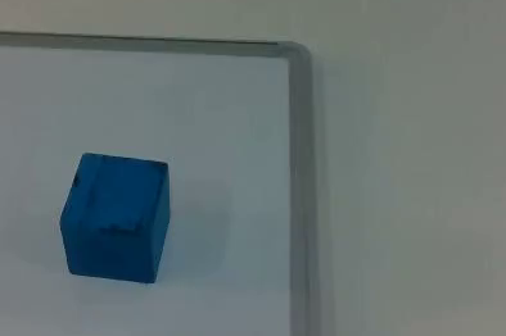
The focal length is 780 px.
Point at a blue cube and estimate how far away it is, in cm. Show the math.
Pixel: (117, 217)
Opposite edges: (107, 277), (122, 156)
Size in pixels = sqrt((122 - 107)^2 + (277 - 156)^2) = 122 px
True size ≈ 6.9 cm
Depth = focal length * true size / size in pixels = 780 * 6.9 / 122 = 44.1 cm
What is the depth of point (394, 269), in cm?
46.1
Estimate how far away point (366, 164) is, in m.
0.52
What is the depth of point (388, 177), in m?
0.51
